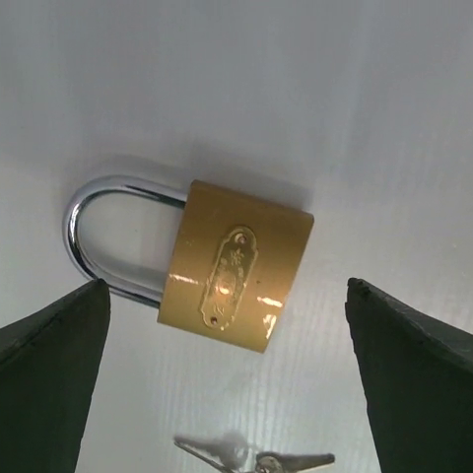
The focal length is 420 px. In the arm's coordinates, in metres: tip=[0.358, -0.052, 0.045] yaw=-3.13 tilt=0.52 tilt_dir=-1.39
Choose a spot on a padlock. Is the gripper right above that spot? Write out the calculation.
Padlock: at (242, 234)
Where the gripper would land: (232, 264)
Gap right in the picture ≈ 0.004 m
Gap up in the picture ≈ 0.013 m
Picture right, in the arm's axes = (cos(yaw), sin(yaw)) = (cos(-3.13), sin(-3.13)) = (-1.000, -0.012)
Picture up, in the arm's axes = (-sin(yaw), cos(yaw)) = (0.012, -1.000)
Move = gap right · picture right + gap up · picture up = 0.004 · (-1.000, -0.012) + 0.013 · (0.012, -1.000) = (-0.004, -0.013) m
New position = tip + move = (0.358, -0.052) + (-0.004, -0.013) = (0.354, -0.065) m
Distance to move = √((-0.004)² + (-0.013)²) = 0.014 m
Lined up (within 0.02 m)? 0.014 < 0.02, so yes
